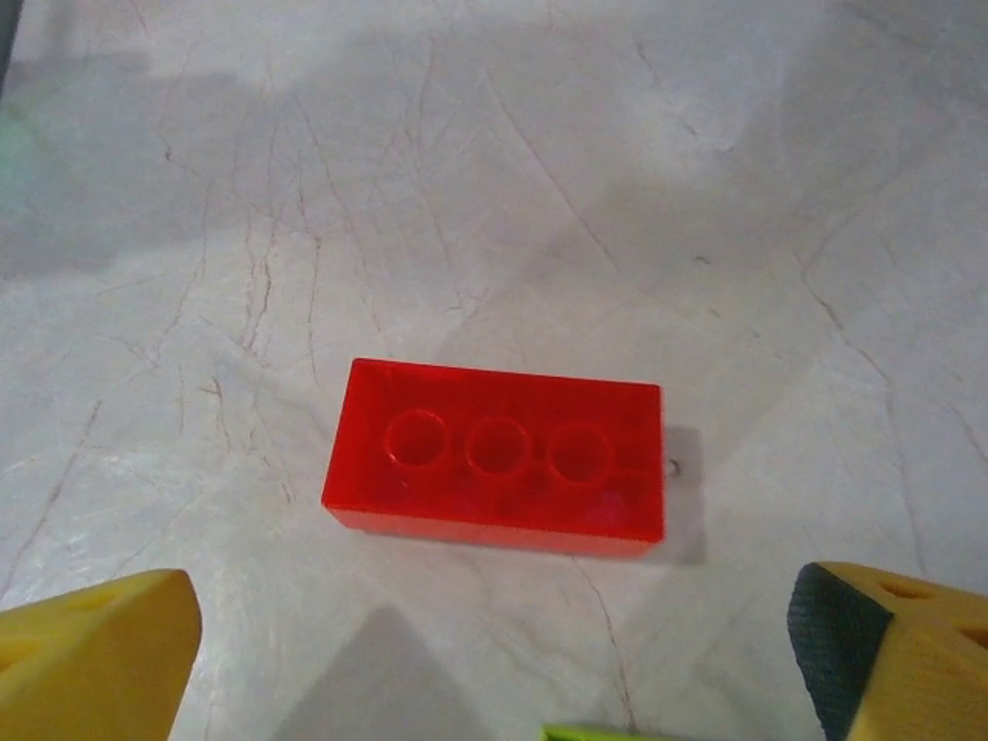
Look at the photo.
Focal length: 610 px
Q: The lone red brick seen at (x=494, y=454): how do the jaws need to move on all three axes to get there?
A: 0.000 m left, 0.004 m up and 0.034 m forward in the gripper frame.
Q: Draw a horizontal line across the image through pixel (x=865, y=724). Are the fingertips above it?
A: Yes.
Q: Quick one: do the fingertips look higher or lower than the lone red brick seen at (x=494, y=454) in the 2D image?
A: In the 2D image, the fingertips appear lower than the lone red brick seen at (x=494, y=454).
